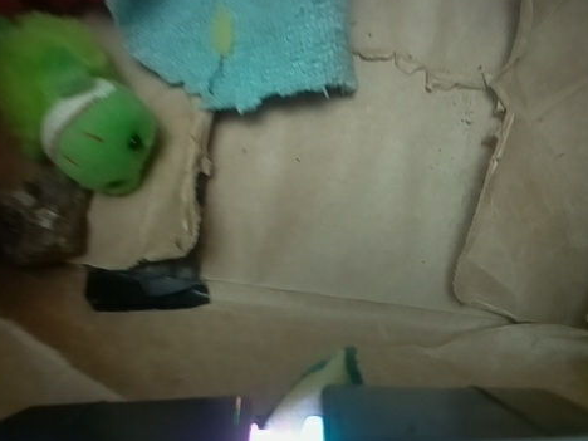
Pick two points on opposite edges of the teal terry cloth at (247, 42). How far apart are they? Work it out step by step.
Physical size ~ 7.3 cm
Edge pixels: (126, 42), (348, 42)
Size in pixels = 348 - 126 = 222 px
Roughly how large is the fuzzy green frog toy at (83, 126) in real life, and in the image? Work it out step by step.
Physical size ~ 6.6 cm
Edge pixels: (3, 17), (131, 191)
Size in pixels = sqrt((131 - 3)**2 + (191 - 17)**2) = 216 px
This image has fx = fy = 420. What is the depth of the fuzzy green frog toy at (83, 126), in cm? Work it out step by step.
Depth = focal length * physical size / size in pixels = 420 * 6.6 / 216 = 12.8 cm
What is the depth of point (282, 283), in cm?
16.2
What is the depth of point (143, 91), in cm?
14.7
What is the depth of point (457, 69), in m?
0.142
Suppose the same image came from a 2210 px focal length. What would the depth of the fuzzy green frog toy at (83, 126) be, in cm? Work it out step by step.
Depth = focal length * physical size / size in pixels = 2210 * 6.6 / 216 = 67.5 cm
